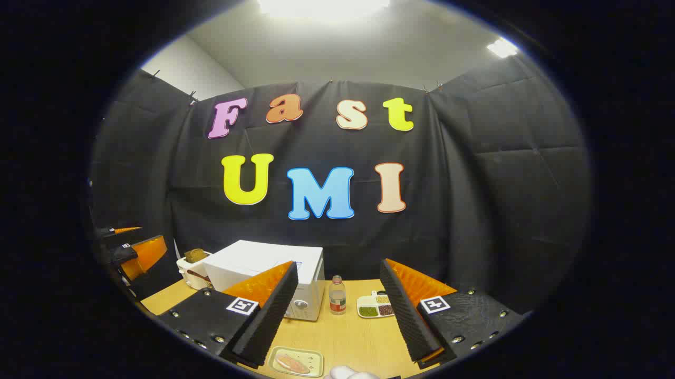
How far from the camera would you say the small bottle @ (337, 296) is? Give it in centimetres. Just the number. 46
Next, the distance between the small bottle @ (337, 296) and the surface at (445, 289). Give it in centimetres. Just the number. 49
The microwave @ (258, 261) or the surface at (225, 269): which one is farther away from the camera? microwave @ (258, 261)
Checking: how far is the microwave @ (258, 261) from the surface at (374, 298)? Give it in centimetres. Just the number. 47
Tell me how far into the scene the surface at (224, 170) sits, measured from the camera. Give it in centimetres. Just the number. 81
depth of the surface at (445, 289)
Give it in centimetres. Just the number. 8
